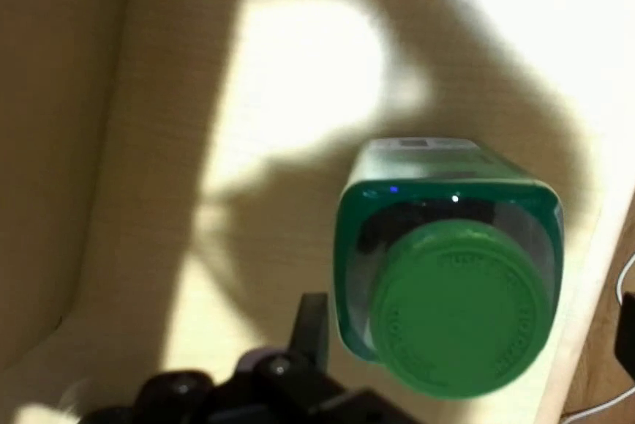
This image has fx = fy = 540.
**The green cap at (461, 315) width?**
I'd say 5.6 centimetres.

